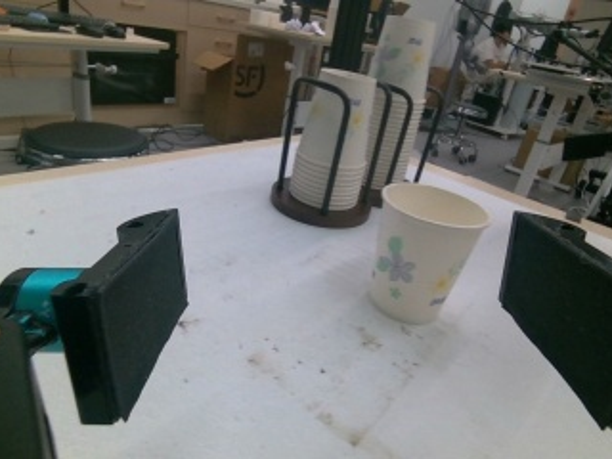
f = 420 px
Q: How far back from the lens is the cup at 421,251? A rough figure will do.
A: Looks like 26 centimeters.
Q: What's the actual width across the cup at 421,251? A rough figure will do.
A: Best guess: 6 centimeters.
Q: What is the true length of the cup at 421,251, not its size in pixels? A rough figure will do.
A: Estimated 10 centimeters.
